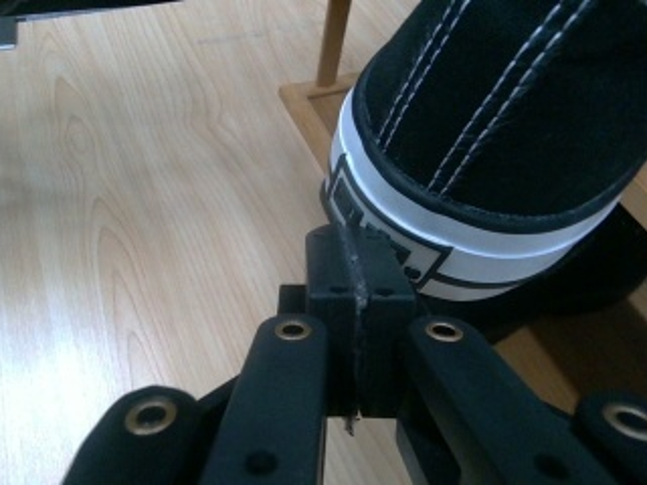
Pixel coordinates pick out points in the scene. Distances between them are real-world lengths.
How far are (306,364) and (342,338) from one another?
0.017 m

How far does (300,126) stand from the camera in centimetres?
40.3

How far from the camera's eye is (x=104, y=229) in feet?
1.060

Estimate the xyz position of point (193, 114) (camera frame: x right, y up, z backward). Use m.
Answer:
(-0.121, 0.119, -0.399)

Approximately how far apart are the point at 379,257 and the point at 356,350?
0.075 feet

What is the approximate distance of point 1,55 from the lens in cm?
40.2

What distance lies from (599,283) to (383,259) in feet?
0.989

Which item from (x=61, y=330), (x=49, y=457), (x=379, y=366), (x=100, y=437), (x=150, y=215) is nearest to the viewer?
(x=100, y=437)

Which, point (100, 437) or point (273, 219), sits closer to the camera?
point (100, 437)

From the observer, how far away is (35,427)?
9.79 inches

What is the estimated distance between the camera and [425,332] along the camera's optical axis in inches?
2.96

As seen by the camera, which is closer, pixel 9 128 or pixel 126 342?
pixel 126 342

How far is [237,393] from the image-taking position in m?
0.060

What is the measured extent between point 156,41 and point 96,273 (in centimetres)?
27.2

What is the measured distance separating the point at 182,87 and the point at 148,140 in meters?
0.074

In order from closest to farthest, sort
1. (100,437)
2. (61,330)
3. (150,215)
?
(100,437), (61,330), (150,215)

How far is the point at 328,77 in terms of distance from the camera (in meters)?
0.424

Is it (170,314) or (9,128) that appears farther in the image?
(9,128)

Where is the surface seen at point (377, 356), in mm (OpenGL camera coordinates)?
(10, -21, -82)

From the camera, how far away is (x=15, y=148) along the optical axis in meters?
0.349

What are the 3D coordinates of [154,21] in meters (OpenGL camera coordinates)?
(-0.183, 0.239, -0.462)

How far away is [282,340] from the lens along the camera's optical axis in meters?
0.072

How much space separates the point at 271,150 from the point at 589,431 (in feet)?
1.176
